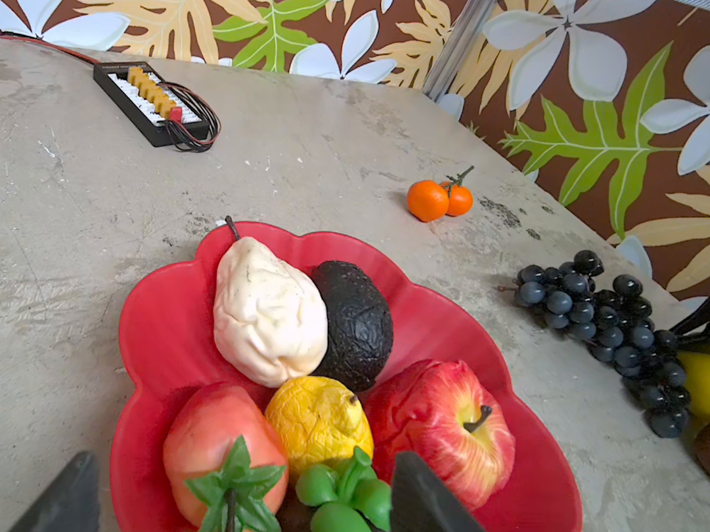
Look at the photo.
[request] When you look at this picture and think about how far things are from the camera, which would you say is nearer, the point at x=71, y=43 or the point at x=592, y=155?
Options: the point at x=71, y=43 | the point at x=592, y=155
[reply] the point at x=71, y=43
[request] How far away does the point at x=465, y=166 sit from the point where this was shot?
Options: 69.9 cm | 152.5 cm | 333.0 cm
[reply] 69.9 cm
[request] What is the distance between the camera and the point at x=344, y=212?
Options: 33.0 cm | 47.1 cm | 23.1 cm
[reply] 47.1 cm
[request] Estimate, in the real 3D scene, the distance from the point at x=620, y=60 to the point at x=71, y=43.
Options: 48.7 cm | 124.3 cm | 77.8 cm | 198.7 cm
[reply] 77.8 cm
[request] Could you check which is nearer to the camera, the point at x=175, y=151 or the point at x=620, y=60?
Options: the point at x=175, y=151 | the point at x=620, y=60
[reply] the point at x=175, y=151
[request] depth from camera for the point at x=508, y=20
Options: 181.5 cm | 39.1 cm | 84.3 cm
[reply] 84.3 cm
